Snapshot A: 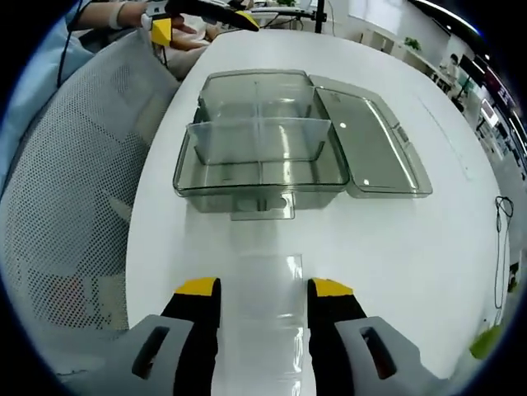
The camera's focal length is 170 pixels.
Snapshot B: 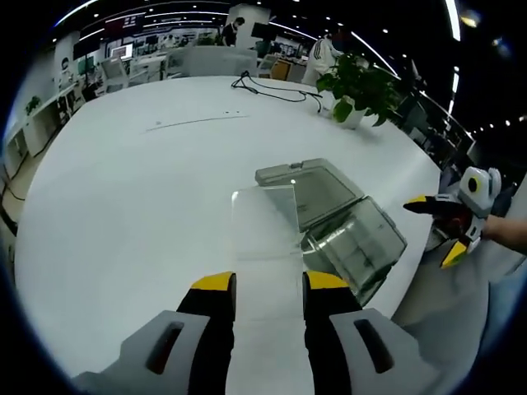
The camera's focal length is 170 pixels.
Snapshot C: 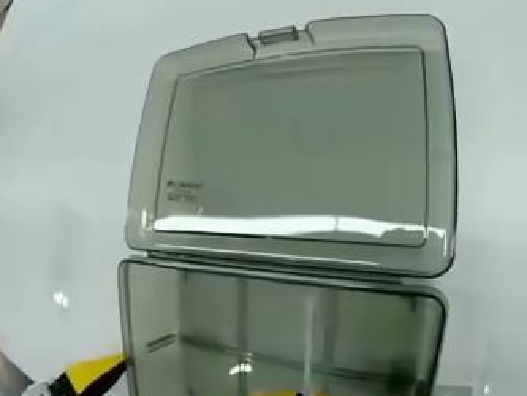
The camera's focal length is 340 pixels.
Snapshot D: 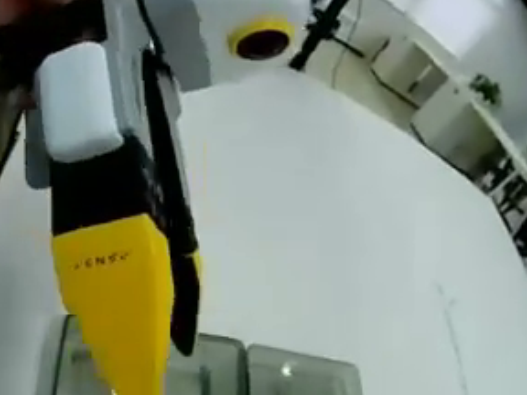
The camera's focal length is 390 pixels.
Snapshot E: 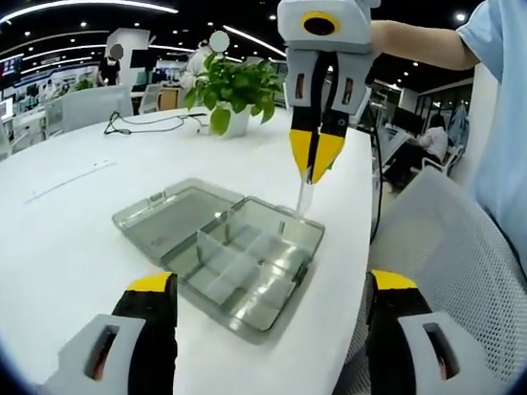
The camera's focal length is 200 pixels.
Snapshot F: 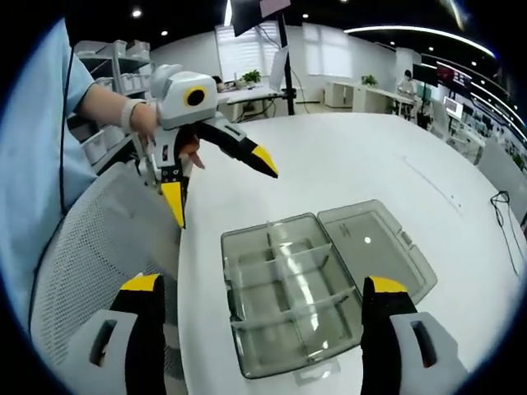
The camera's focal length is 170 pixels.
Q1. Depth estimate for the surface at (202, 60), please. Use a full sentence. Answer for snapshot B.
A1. From the lens, the surface at (202, 60) is about 72.8 centimeters away.

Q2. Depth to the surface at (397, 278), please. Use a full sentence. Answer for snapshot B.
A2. The range from the camera to the surface at (397, 278) is 21.8 centimeters.

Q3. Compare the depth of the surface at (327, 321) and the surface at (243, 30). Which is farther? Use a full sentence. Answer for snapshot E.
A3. Of the two, the surface at (327, 321) and the surface at (243, 30), the farther is the surface at (243, 30).

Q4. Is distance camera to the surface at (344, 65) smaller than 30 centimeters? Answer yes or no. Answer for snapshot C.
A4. Yes

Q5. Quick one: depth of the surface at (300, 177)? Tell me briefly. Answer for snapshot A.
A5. The depth of the surface at (300, 177) is 15.5 centimeters.

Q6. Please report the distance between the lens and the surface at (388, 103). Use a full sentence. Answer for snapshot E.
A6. The surface at (388, 103) lies at roughly 408.4 centimeters from the camera.

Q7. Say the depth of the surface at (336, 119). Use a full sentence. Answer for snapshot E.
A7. The surface at (336, 119) appears at a camera distance of 15.1 centimeters.

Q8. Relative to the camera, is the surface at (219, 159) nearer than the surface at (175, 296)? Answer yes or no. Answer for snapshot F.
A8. No

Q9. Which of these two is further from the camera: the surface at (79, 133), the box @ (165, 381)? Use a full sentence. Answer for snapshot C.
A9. Between the surface at (79, 133) and the box @ (165, 381), the object deeper in the scene is the surface at (79, 133).

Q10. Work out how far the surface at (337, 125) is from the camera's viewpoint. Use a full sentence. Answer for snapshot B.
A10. Judging by eye, the surface at (337, 125) is 61.3 centimeters from the camera.

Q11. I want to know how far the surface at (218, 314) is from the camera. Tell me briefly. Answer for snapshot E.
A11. The scene depth at the surface at (218, 314) is 17.1 centimeters.

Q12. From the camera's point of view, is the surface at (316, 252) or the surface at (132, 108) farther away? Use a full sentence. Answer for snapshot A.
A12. Comparing the surface at (316, 252) and the surface at (132, 108), the more distant object is the surface at (132, 108).

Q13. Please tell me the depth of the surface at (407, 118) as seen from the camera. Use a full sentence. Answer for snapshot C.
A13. Measured from the camera, the surface at (407, 118) is 13.1 centimeters away.

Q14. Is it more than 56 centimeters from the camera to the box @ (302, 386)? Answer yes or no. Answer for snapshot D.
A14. No

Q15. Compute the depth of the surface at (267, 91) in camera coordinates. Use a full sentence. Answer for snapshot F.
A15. From where the picture was taken, the surface at (267, 91) is about 78.5 centimeters away.

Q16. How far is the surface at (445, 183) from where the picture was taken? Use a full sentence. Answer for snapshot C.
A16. The estimated depth of the surface at (445, 183) from the camera is 11.4 centimeters.

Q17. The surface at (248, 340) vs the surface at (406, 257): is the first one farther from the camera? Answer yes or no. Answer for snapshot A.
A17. No

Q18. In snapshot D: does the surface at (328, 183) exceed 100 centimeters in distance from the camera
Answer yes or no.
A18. No

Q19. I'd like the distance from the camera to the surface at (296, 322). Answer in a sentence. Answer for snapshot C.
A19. The distance from the camera to the surface at (296, 322) comes out to 17.0 centimeters.

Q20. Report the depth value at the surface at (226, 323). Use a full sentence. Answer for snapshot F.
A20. From where the picture was taken, the surface at (226, 323) is about 15.7 centimeters away.

